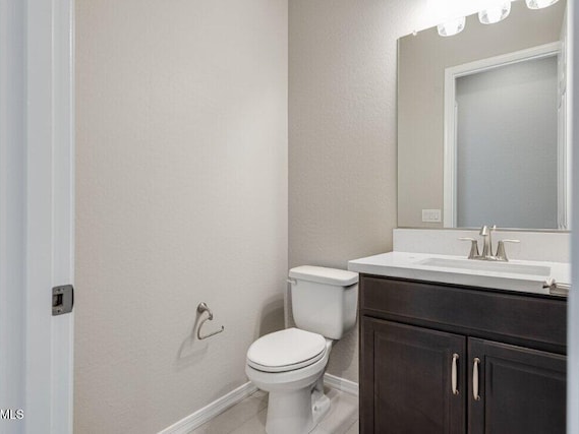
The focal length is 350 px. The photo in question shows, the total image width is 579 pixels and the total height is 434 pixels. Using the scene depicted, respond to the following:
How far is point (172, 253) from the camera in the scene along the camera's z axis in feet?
5.43

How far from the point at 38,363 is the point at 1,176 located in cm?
38

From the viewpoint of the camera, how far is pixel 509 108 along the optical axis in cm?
166

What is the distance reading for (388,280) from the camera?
56.8 inches

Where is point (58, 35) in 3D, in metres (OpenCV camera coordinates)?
(-0.48, -0.38, 0.71)

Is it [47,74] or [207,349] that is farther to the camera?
[207,349]

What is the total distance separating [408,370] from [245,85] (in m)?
1.69

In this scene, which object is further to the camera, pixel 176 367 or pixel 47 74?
pixel 176 367

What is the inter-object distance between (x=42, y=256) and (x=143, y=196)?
87cm

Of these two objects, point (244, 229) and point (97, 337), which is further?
point (244, 229)

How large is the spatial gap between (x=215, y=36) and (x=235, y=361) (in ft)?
5.94

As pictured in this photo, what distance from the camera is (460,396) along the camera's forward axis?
4.17 ft

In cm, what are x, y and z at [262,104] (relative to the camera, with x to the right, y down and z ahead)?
(-17, -70, 217)

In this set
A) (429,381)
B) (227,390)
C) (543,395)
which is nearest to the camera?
(543,395)

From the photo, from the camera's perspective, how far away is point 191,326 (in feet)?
5.74

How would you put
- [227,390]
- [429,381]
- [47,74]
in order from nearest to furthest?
[47,74] → [429,381] → [227,390]

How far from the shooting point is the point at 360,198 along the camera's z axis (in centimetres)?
208

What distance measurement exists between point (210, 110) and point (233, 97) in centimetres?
21

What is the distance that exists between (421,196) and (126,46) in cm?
158

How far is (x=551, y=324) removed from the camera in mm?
1130

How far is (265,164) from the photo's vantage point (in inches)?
86.9

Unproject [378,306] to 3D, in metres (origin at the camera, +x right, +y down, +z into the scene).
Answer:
(0.36, 0.37, 1.47)

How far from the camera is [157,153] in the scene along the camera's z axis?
1.58 meters
